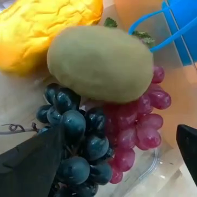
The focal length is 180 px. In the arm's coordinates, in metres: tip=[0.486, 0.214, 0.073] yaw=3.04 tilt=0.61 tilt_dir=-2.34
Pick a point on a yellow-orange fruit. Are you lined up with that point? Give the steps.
Yellow-orange fruit: pixel (38, 30)
Going straight down, the gripper lands at: (108, 129)
Offset right in the image ≈ -0.049 m
Offset up in the image ≈ 0.070 m
Image right, in the arm's axes = (cos(yaw), sin(yaw)) = (cos(3.04), sin(3.04)) = (-0.995, 0.101)
Image up, in the arm's axes = (-sin(yaw), cos(yaw)) = (-0.101, -0.995)
Move = offset right × image right + offset up × image up = -0.049 × (-0.995, 0.101) + 0.070 × (-0.101, -0.995) = (0.042, -0.075) m
Target = tip + move = (0.486, 0.214) + (0.042, -0.075) = (0.528, 0.139) m
Distance to move = √(0.042² + (-0.075)²) = 0.086 m
Lined up (within 0.02 m)? 0.086 ≥ 0.02, so no
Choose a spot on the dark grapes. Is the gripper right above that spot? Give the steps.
Dark grapes: pixel (74, 143)
Going straight down, the gripper lands at: (108, 129)
Offset right in the image ≈ -0.025 m
Offset up in the image ≈ -0.008 m
Image right, in the arm's axes = (cos(yaw), sin(yaw)) = (cos(3.04), sin(3.04)) = (-0.995, 0.101)
Image up, in the arm's axes = (-sin(yaw), cos(yaw)) = (-0.101, -0.995)
Move = offset right × image right + offset up × image up = -0.025 × (-0.995, 0.101) + (-0.008) × (-0.101, -0.995) = (0.026, 0.005) m
Target = tip + move = (0.486, 0.214) + (0.026, 0.005) = (0.512, 0.219) m
Distance to move = √(0.026² + 0.005²) = 0.026 m
Lined up (within 0.02 m)? 0.026 ≥ 0.02, so no
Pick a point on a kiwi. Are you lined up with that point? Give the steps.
Kiwi: pixel (99, 62)
Going straight down, the gripper lands at: (108, 129)
Offset right in the image ≈ -0.015 m
Offset up in the image ≈ 0.041 m
Image right, in the arm's axes = (cos(yaw), sin(yaw)) = (cos(3.04), sin(3.04)) = (-0.995, 0.101)
Image up, in the arm's axes = (-sin(yaw), cos(yaw)) = (-0.101, -0.995)
Move = offset right × image right + offset up × image up = -0.015 × (-0.995, 0.101) + 0.041 × (-0.101, -0.995) = (0.011, -0.042) m
Target = tip + move = (0.486, 0.214) + (0.011, -0.042) = (0.497, 0.172) m
Distance to move = √(0.011² + (-0.042)²) = 0.043 m
Lined up (within 0.02 m)? 0.043 ≥ 0.02, so no
